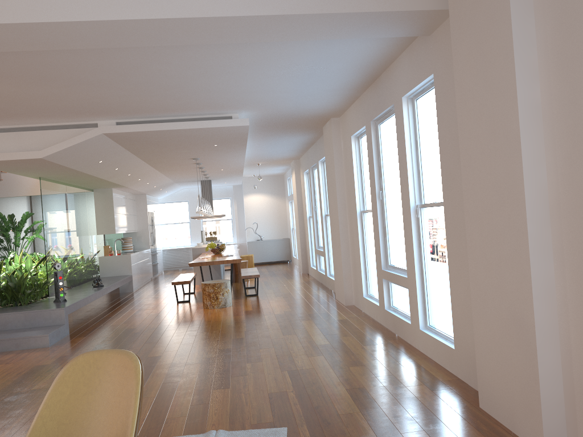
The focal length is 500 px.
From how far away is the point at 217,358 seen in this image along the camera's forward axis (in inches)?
193

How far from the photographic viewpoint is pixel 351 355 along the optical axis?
183 inches

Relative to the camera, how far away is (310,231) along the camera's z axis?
447 inches

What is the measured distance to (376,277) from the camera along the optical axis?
20.5ft

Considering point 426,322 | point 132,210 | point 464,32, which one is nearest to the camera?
point 464,32

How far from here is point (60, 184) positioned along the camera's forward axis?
8.84 meters

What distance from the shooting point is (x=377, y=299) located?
6212mm

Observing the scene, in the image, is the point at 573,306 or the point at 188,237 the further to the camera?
the point at 188,237

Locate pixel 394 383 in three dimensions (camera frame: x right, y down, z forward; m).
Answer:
(0.78, 1.25, 3.82)

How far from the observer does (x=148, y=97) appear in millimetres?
5349

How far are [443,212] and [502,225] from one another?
1.28 meters

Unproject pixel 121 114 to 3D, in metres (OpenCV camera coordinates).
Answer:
(-2.03, -1.25, 6.03)

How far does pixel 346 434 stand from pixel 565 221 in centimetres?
170

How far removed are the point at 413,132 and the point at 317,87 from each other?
136 cm

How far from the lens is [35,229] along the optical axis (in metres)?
11.3

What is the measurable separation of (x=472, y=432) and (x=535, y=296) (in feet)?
3.01

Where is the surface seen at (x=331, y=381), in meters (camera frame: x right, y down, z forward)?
(0.32, 1.28, 3.97)

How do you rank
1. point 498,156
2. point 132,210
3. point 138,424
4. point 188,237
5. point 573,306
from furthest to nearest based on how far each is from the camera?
point 188,237
point 132,210
point 498,156
point 573,306
point 138,424

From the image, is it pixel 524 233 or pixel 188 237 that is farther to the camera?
pixel 188 237

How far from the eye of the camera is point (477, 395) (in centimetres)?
345

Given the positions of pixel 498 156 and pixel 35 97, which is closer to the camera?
pixel 498 156

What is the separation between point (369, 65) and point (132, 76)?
2.21 m

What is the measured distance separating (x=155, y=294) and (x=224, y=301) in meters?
2.85
